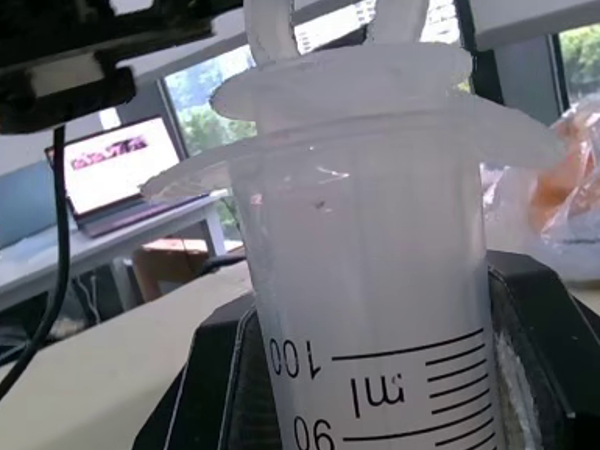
Query: How far off is the spot at (507, 136) from whoever took this picture? Give it in m. Tell me briefly.
Result: From where the picture was taken, the spot at (507, 136) is about 0.080 meters away.
Query: The spot at (251, 369) is how far from the camera? Give it in m. Tell me briefly.
Result: From where the picture was taken, the spot at (251, 369) is about 0.078 meters away.
Query: i need the depth for the spot at (596, 338)
Give it in m. Tell me briefly.
Result: Measured from the camera, the spot at (596, 338) is 0.067 meters away.
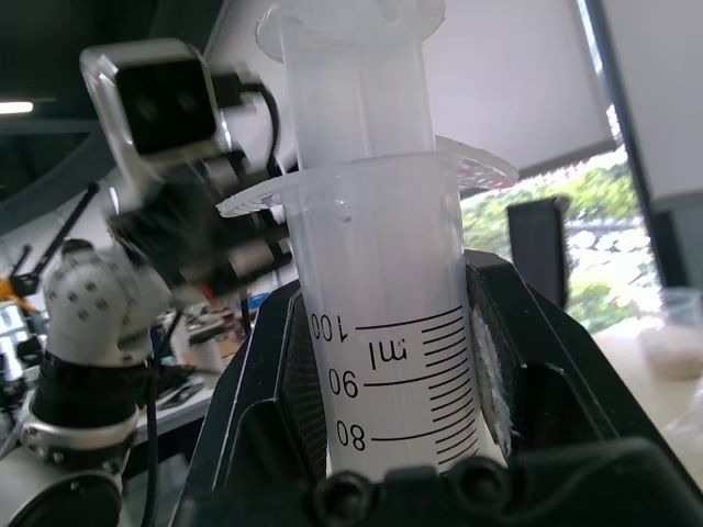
Query: How far off is the spot at (304, 73) from whoever took this picture? Give it in m. Tell me briefly.
Result: From where the picture was taken, the spot at (304, 73) is about 0.082 meters away.
Query: The spot at (265, 321) is how far from the camera? Give it in m. Tell me briefly.
Result: From where the picture was taken, the spot at (265, 321) is about 0.084 meters away.
Query: i need the depth for the spot at (368, 370)
Give it in m. Tell me briefly.
Result: Measured from the camera, the spot at (368, 370) is 0.079 meters away.
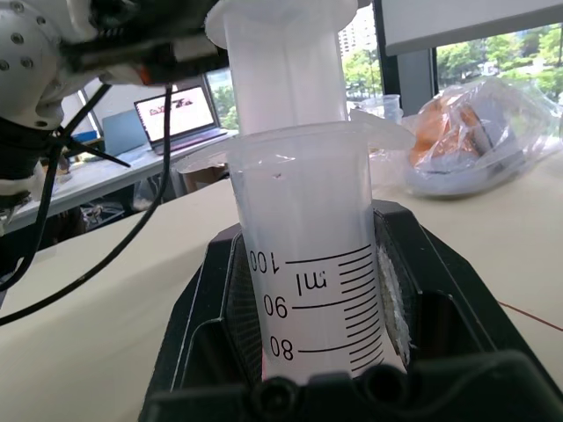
Query: How far off is the spot at (267, 192) from whoever took this picture? Give it in m. Tell me briefly.
Result: From where the picture was taken, the spot at (267, 192) is about 0.077 meters away.
Query: The spot at (244, 239) is how far from the camera? Give it in m. Tell me briefly.
Result: From where the picture was taken, the spot at (244, 239) is about 0.086 meters away.
Query: i need the depth for the spot at (328, 109)
Give it in m. Tell me briefly.
Result: Measured from the camera, the spot at (328, 109) is 0.080 meters away.
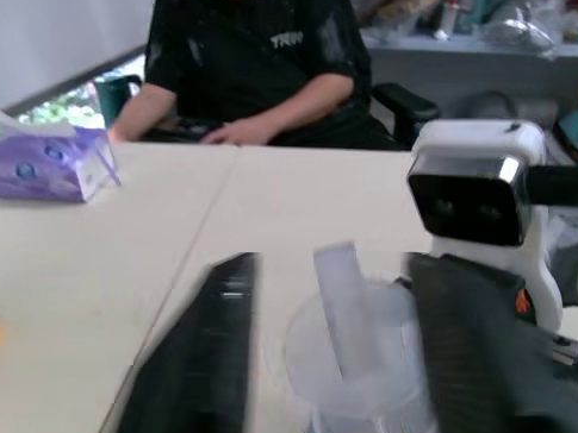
Query: How far off is the spot at (539, 31) from whoever took this picture? Give it in m. Tell me briefly.
Result: From where the picture was taken, the spot at (539, 31) is about 1.303 meters away.
Query: The spot at (447, 214) is how far from the camera? Give it in m. Tell me briefly.
Result: From where the picture was taken, the spot at (447, 214) is about 0.198 meters away.
Query: i need the depth for the spot at (529, 307)
Give it in m. Tell me briefly.
Result: Measured from the camera, the spot at (529, 307) is 0.201 meters away.
